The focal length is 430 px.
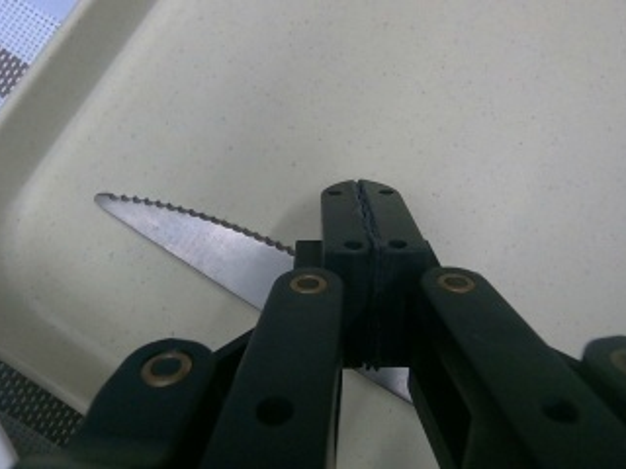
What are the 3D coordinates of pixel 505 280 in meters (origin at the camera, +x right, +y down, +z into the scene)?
(0.051, 0.012, 0.110)

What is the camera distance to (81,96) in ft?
0.366

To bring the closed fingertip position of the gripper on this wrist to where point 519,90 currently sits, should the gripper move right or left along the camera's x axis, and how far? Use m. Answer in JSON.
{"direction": "right", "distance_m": 0.043}

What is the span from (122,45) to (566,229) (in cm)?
12.8

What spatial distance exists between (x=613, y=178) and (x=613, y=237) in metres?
0.016

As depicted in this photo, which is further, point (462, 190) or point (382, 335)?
point (462, 190)

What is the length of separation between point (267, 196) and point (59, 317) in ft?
0.198

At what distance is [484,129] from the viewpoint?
0.113 meters

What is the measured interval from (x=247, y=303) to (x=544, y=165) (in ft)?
0.287

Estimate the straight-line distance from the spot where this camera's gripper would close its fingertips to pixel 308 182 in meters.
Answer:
0.022

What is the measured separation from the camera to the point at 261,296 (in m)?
0.110

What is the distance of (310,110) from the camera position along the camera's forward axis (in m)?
0.114

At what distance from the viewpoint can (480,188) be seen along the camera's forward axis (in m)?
0.112

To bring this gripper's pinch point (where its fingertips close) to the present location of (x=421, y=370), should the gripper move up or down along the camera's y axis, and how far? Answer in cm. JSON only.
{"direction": "down", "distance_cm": 2.2}

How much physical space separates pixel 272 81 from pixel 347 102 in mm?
21

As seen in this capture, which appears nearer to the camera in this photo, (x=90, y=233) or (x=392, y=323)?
(x=392, y=323)

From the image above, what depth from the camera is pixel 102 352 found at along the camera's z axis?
10.8 centimetres

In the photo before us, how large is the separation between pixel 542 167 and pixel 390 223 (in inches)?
2.28

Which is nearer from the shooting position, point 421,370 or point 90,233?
point 421,370

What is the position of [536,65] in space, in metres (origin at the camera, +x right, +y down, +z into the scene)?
(0.062, -0.047, 0.115)

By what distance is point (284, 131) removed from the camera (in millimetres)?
114

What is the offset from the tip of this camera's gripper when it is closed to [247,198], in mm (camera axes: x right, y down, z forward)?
(-31, -12, 1)

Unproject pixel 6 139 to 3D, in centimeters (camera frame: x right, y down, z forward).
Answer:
(-7.4, -2.3, 10.4)

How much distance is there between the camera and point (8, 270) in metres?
0.108

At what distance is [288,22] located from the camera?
11.7cm
